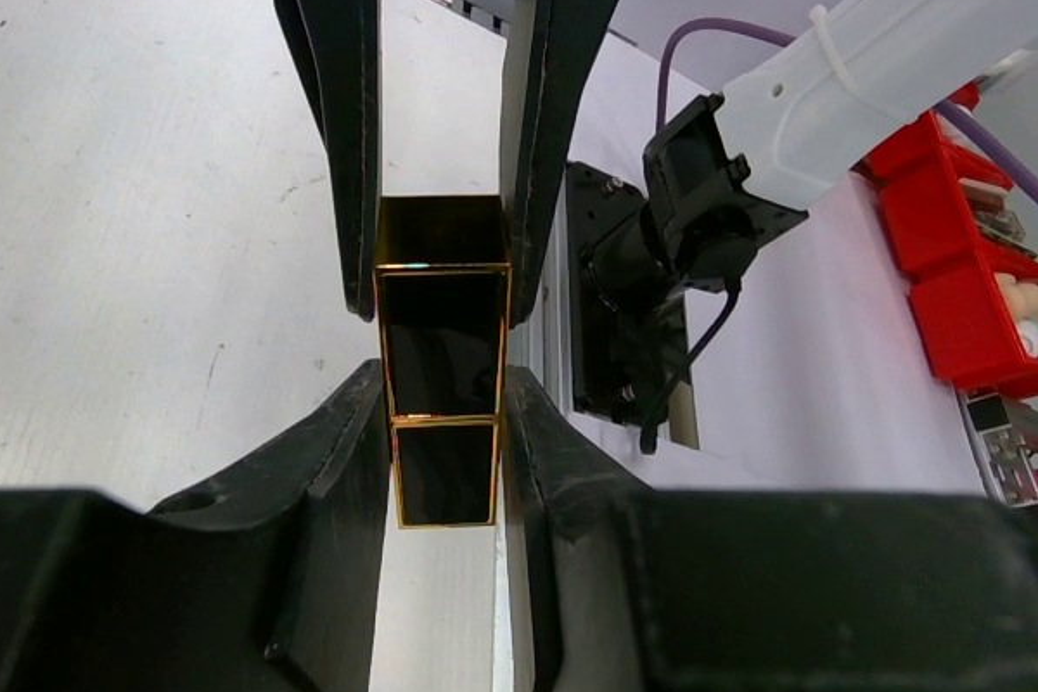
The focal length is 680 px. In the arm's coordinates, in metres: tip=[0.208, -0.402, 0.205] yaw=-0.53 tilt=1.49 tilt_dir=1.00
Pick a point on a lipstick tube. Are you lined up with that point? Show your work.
Lipstick tube: at (445, 358)
Spot straight below the gripper: (248, 559)
Error right in the picture ≈ -0.010 m, ignoring height (the point only appears right of the landing spot because of the viewpoint)
Error up in the picture ≈ -0.007 m, ignoring height (the point only appears above the landing spot because of the viewpoint)
Picture right, in the arm's axes = (cos(yaw), sin(yaw)) = (cos(-0.53), sin(-0.53)) = (0.863, -0.506)
Picture up, in the arm's axes = (-sin(yaw), cos(yaw)) = (0.506, 0.863)
Move = error right × picture right + error up × picture up = -0.010 × (0.863, -0.506) + (-0.007) × (0.506, 0.863) = (-0.012, -0.001) m
Goal = tip + move = (0.208, -0.402) + (-0.012, -0.001) = (0.196, -0.403) m
Length of the move = √((-0.012)² + (-0.001)²) = 0.012 m
Lined up (within 0.02 m)? 0.012 < 0.02, so yes
